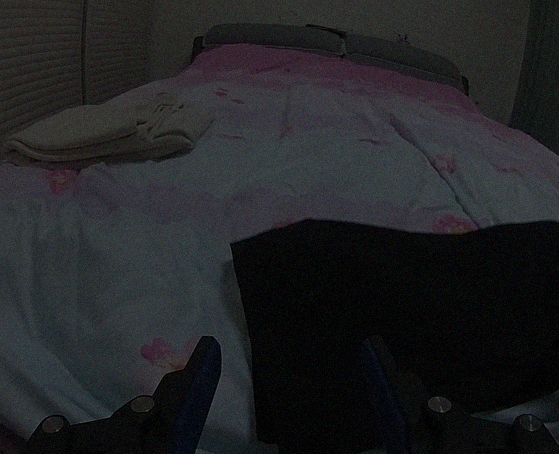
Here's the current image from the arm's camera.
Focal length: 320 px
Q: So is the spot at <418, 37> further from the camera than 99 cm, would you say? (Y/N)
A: Y.
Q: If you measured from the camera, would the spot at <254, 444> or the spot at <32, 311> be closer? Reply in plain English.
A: Between the spot at <32, 311> and the spot at <254, 444>, the nearer to the camera turns out to be the spot at <254, 444>.
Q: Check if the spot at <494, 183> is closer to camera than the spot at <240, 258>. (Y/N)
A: N.
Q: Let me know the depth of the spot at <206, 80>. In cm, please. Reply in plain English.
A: The spot at <206, 80> sits 107.9 cm from the camera.
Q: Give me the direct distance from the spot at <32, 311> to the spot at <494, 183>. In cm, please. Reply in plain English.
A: The segment joining the spot at <32, 311> and the spot at <494, 183> has a length of 67.0 cm.
